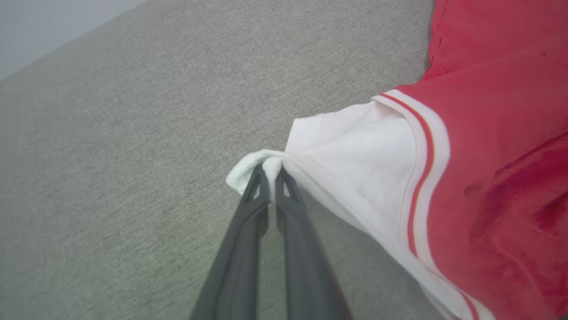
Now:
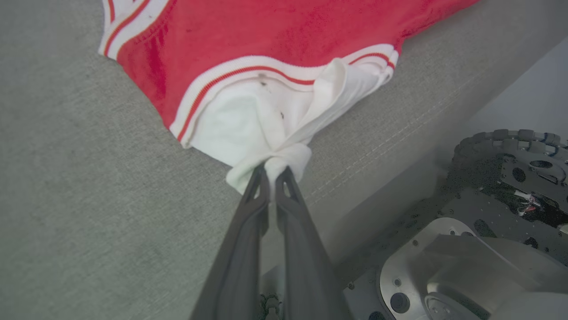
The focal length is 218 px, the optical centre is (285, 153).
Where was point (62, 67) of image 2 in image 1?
[110, 227]
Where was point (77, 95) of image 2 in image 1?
[126, 270]
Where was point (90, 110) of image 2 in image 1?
[141, 294]
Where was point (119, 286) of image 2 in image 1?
out of view
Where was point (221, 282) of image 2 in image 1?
on the gripper
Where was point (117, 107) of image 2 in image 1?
[173, 293]
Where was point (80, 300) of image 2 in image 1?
out of view
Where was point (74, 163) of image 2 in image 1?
out of view
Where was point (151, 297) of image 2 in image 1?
out of view
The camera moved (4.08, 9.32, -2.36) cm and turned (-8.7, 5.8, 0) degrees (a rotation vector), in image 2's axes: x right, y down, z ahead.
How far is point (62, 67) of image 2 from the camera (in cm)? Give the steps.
Match in image 1: (110, 227)
Lens distortion: too large to triangulate
Depth by eye ≈ 15.4 cm
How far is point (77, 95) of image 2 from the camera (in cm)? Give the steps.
Match in image 1: (126, 270)
Lens distortion: too large to triangulate
Depth by eye ≈ 14.9 cm
